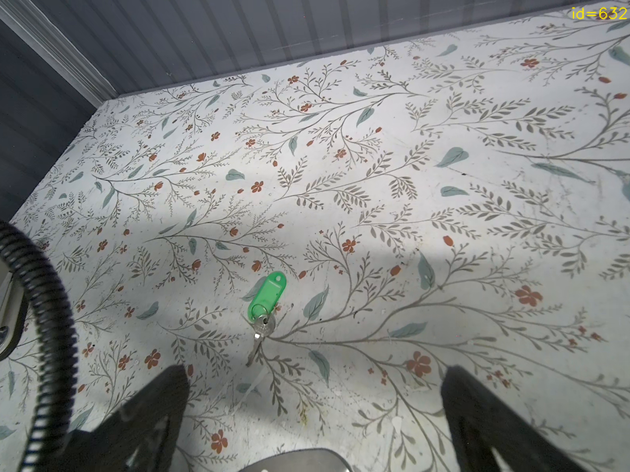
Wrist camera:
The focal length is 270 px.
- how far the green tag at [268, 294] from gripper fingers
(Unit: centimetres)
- 16.3 cm
